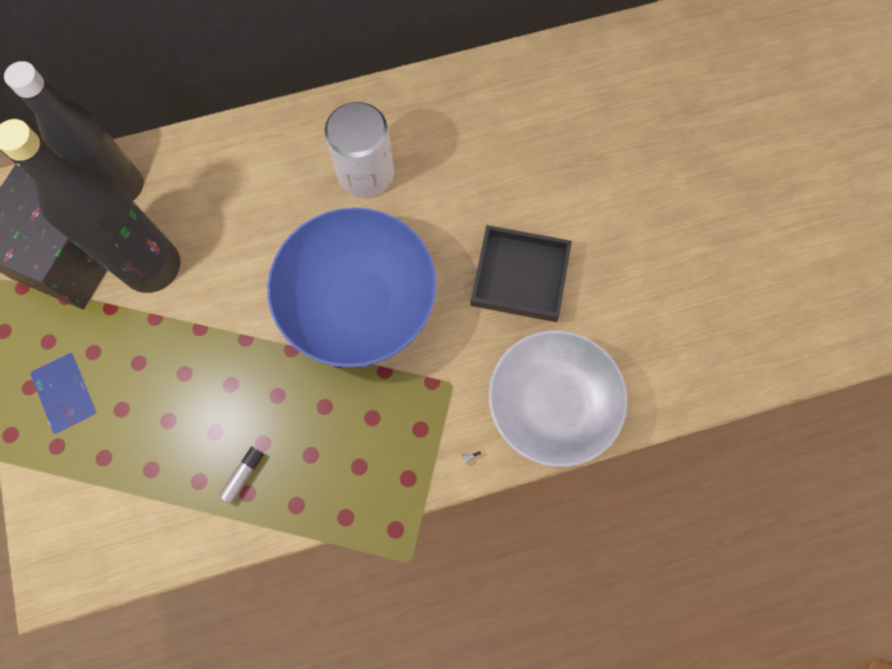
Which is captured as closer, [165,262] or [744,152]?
[165,262]

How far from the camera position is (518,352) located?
2.791ft

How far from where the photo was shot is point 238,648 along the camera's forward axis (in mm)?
1522

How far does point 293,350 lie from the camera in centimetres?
87.8

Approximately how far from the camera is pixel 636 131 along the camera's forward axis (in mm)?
962

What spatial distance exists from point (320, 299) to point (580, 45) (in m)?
0.51

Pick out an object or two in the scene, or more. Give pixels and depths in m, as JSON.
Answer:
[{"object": "bowl", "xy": [351, 287], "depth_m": 0.898}, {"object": "can", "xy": [360, 149], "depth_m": 0.833}]

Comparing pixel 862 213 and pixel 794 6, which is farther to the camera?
pixel 794 6

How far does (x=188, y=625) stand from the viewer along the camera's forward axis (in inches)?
60.47

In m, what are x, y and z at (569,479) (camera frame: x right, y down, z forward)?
(0.276, 0.325, 1.616)

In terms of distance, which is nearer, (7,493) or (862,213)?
(7,493)

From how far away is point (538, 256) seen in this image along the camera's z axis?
0.91m

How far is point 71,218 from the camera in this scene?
0.71 metres

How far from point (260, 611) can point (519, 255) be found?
1.06 meters

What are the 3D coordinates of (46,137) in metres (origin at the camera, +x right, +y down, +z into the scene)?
(-0.440, -0.217, 0.794)

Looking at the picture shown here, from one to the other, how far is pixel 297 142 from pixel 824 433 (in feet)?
4.42

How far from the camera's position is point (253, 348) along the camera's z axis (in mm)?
880

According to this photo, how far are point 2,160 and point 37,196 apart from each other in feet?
4.12
